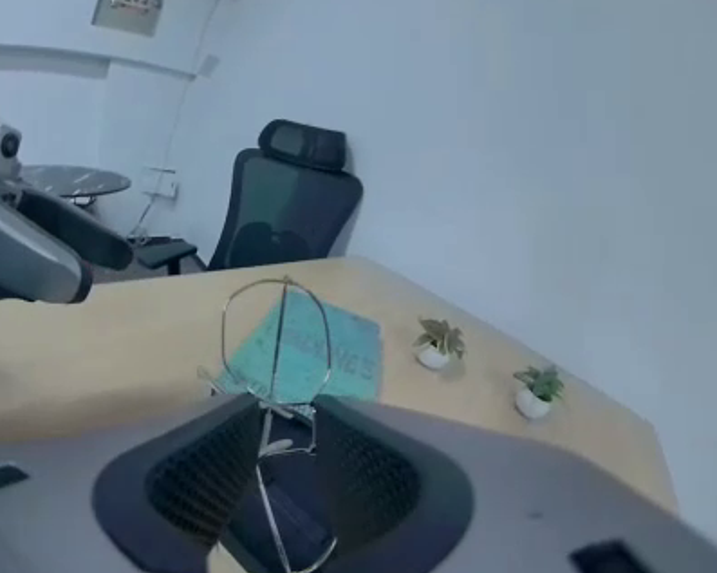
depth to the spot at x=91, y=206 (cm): 136.9
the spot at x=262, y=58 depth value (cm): 117.5
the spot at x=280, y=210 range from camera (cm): 99.3
